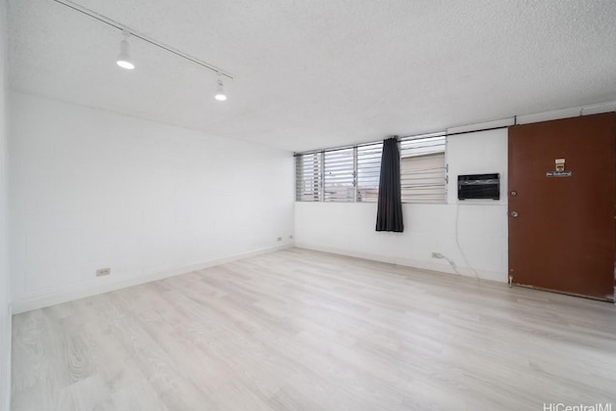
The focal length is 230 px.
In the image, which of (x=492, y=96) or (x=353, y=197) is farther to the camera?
(x=353, y=197)

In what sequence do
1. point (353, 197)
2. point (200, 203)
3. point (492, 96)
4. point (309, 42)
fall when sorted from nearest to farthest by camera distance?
point (309, 42) < point (492, 96) < point (200, 203) < point (353, 197)

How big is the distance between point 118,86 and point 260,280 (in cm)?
290

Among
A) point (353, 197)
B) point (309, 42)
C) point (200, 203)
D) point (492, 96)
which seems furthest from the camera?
point (353, 197)

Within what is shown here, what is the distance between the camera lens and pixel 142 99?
2.76 metres

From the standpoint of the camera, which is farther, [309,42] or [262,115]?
[262,115]

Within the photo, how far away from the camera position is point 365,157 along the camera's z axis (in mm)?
4830

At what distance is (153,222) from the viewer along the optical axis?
3.57 meters

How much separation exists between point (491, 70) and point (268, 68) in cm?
200

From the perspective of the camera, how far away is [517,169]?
127 inches

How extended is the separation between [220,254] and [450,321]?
3.73 metres

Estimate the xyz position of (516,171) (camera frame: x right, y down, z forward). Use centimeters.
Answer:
(294, -47, 324)

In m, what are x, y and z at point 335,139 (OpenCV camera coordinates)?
(0.54, -1.29, 4.54)

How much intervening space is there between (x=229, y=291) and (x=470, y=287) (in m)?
3.32

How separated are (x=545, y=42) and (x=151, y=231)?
4.79 meters

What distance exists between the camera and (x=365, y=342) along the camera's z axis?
6.61 ft

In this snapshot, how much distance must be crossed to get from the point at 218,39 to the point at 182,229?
3.08 m

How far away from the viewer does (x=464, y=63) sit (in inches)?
77.2

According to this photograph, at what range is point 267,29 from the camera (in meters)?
1.60

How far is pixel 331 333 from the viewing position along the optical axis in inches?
85.1

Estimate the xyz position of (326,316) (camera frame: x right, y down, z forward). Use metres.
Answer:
(0.20, 1.18, 2.47)

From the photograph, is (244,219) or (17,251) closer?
(17,251)

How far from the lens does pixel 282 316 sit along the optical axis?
2.47 m
